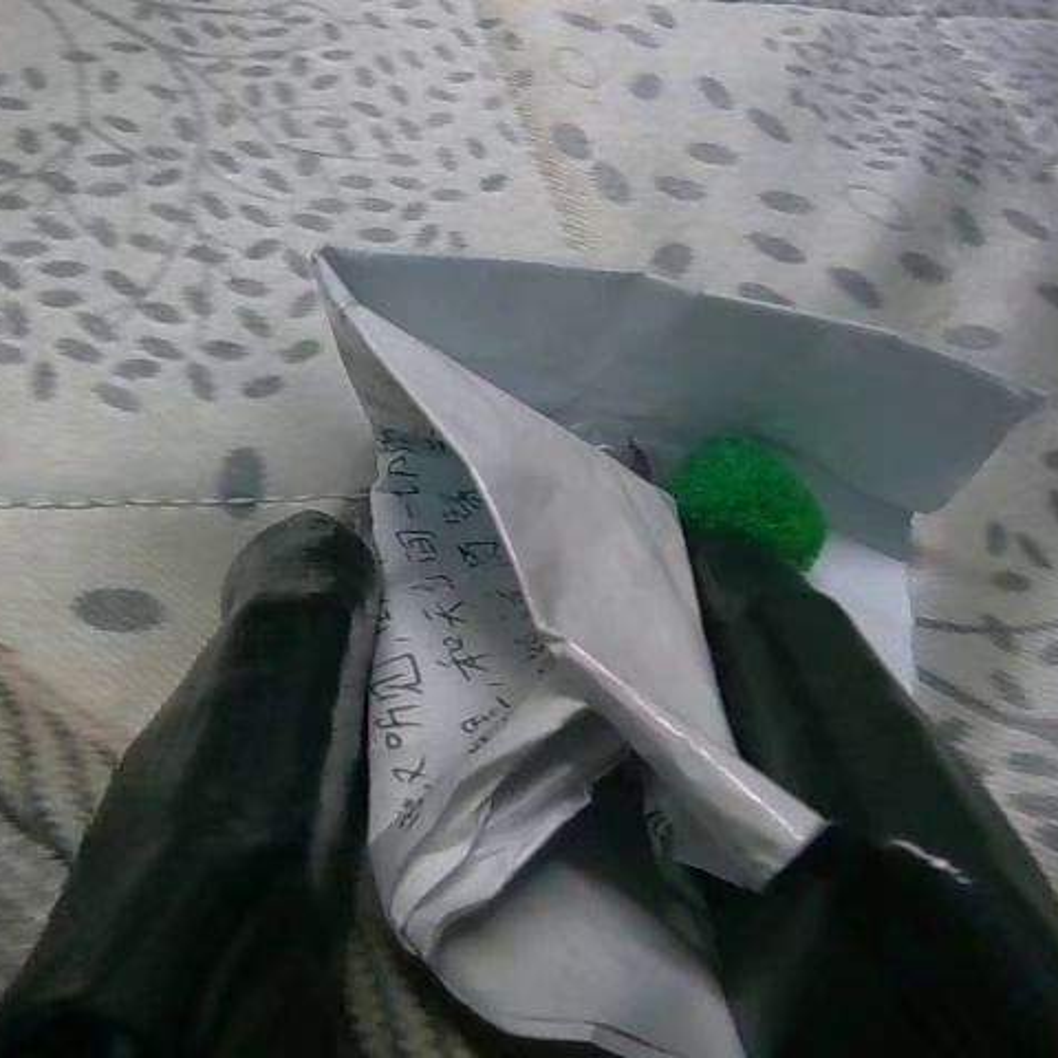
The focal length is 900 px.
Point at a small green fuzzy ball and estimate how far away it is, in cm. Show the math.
Pixel: (735, 486)
Edges: (680, 467), (824, 522)
Size in pixels = √((824 - 680)² + (522 - 467)²) = 154 px
True size ≈ 1.9 cm
Distance from the camera = focal length × true size / size in pixels = 900 × 1.9 / 154 = 11.1 cm
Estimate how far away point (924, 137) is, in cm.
14.7
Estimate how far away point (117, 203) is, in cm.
11.5
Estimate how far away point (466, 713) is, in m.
0.085
